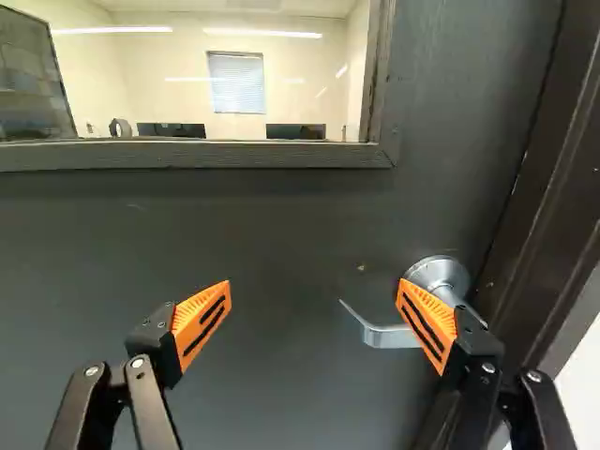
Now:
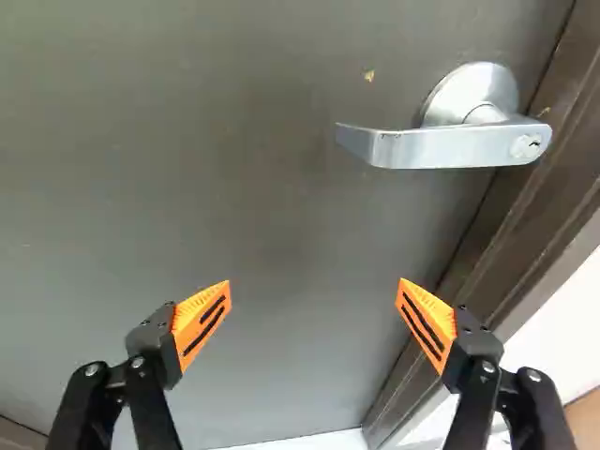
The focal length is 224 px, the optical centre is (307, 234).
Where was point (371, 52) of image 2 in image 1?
[361, 256]
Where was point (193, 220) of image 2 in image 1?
[226, 355]
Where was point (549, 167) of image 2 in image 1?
[501, 325]
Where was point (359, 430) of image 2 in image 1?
out of view
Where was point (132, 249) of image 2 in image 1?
hidden
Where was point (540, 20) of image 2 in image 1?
[478, 230]
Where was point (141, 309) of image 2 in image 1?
hidden
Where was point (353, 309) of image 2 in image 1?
[357, 422]
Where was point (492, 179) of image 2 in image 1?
hidden
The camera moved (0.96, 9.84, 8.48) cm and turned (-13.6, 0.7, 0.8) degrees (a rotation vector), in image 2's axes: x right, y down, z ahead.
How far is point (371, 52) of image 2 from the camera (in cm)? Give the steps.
Same point in image 1: (361, 256)
Lens distortion: small
With the camera's turn undone = (361, 256) rotated by (13.6, -0.7, -0.8) degrees = (358, 202)
Shift in y = 202 - 52 = 150 px
Pixels from centre = 202 - 234 = -32 px
Depth = (focal length × move down - pixels from centre × move ahead) / shift = (224 × 9.84 - (-32) × 8.48) / 150 = (2204.16 - (-271.36)) / 150 = 2475.52 / 150 = 16.5 cm
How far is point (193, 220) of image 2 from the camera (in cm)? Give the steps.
Same point in image 1: (226, 355)
Lens distortion: small
With the camera's turn undone = (226, 355) rotated by (13.6, -0.7, -0.8) degrees = (232, 294)
Shift in y = 294 - 220 = 74 px
Pixels from centre = 294 - 234 = 60 px
Depth = (focal length × move down - pixels from centre × move ahead) / shift = (224 × 9.84 - 60 × 8.48) / 74 = (2204.16 - 508.8) / 74 = 1695.36 / 74 = 22.9 cm
